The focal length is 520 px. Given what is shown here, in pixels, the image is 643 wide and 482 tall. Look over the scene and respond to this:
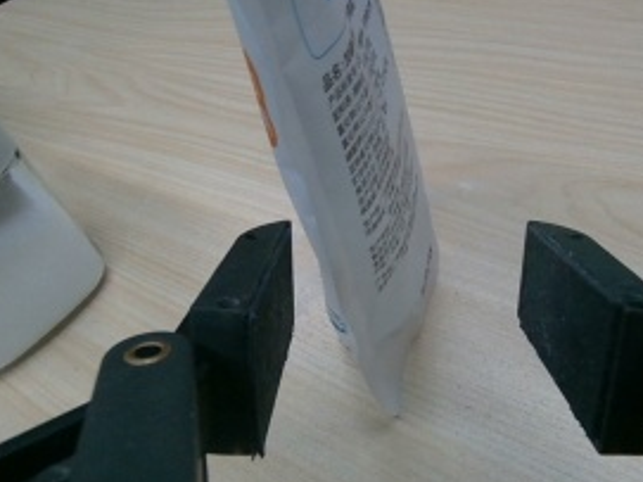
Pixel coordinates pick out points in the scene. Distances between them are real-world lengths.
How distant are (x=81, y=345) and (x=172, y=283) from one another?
41mm

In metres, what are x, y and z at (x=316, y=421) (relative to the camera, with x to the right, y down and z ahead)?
(-0.001, 0.058, 0.169)

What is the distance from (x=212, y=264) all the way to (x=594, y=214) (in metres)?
0.160

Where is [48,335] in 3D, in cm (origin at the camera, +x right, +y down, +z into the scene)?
(-11.0, 3.8, 22.0)

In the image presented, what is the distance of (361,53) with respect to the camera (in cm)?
10.3

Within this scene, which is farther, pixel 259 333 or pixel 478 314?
pixel 478 314

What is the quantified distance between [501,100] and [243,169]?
0.139m

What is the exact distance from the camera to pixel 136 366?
2.61 inches

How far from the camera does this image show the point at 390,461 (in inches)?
6.11

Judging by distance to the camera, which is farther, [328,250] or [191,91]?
[191,91]

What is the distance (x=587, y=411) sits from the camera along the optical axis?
0.077 m

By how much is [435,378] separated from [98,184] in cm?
21.0

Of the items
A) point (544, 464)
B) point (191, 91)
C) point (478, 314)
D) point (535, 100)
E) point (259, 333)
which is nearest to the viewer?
point (259, 333)

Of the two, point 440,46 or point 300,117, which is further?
point 440,46

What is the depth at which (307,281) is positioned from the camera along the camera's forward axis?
209 mm

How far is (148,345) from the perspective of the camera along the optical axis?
71 millimetres

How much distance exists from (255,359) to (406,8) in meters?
0.340

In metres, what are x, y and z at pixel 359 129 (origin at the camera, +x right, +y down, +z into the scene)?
(0.008, -0.022, 0.102)

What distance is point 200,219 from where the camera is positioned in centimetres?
24.8

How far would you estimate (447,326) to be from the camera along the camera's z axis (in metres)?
0.181

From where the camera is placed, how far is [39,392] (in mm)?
202

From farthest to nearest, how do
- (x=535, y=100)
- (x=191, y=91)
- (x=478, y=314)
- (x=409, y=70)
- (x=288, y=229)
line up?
(x=191, y=91), (x=409, y=70), (x=535, y=100), (x=478, y=314), (x=288, y=229)

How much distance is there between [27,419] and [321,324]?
0.362ft
